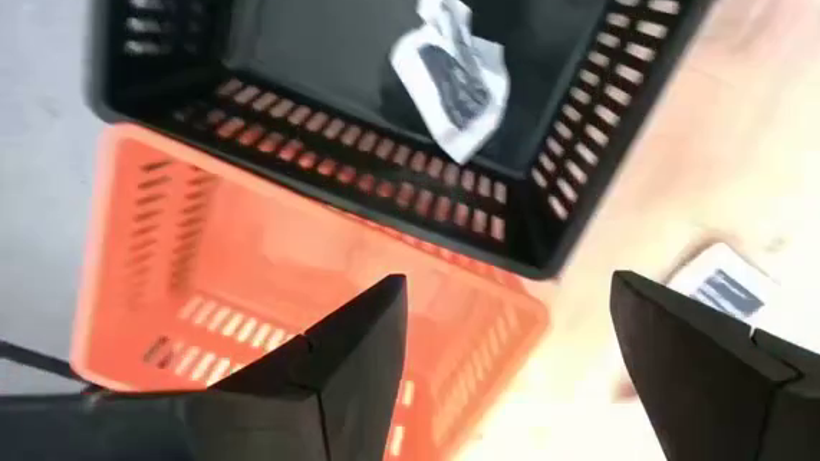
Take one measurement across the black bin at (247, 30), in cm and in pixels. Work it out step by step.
Real span ≈ 16.1 cm
Opposite edges: (96, 111), (648, 111)
Span in the image = 648 - 96 = 552 px
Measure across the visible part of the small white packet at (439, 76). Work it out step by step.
Real span ≈ 3.3 cm
Opposite edges: (413, 99), (481, 40)
Span in the image = √((481 - 413)² + (99 - 40)²) = 90 px
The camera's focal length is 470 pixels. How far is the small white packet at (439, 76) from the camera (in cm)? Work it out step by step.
Depth = focal length · real span / span in the image = 470 · 3.3 / 90 = 17.2 cm
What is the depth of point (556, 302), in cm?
22.3
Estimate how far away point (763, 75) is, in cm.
17.5
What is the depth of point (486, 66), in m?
0.169
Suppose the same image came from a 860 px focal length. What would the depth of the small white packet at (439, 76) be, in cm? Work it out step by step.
Depth = focal length · real span / span in the image = 860 · 3.3 / 90 = 31.5 cm
